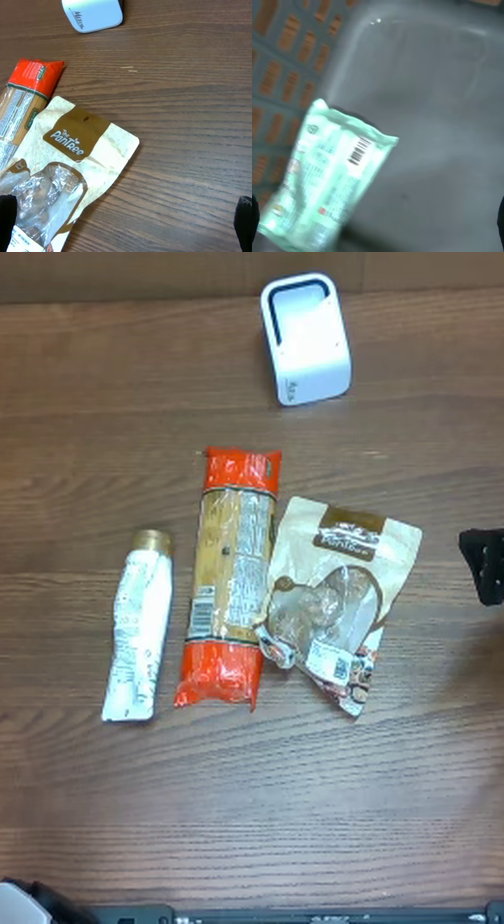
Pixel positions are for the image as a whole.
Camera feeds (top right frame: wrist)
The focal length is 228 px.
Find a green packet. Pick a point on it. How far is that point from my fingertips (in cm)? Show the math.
Where the fingertips would meet: at (372, 207), depth ~ 9.5 cm
Green packet: at (332, 174), depth ~ 20.1 cm
Ahead = object depth - fingertip depth = 20.1 - 9.5 = 10.6 cm
Right of the fingertips ~ -3.6 cm
Down from the fingertips ~ 0.9 cm
Distance = sqrt(ahead**2 + right**2 + down**2) = sqrt(10.6**2 + (-3.6)**2 + 0.9**2) = 11.2 cm
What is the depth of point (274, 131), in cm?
19.9
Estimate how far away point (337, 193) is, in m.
0.20
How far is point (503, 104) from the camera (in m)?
0.19
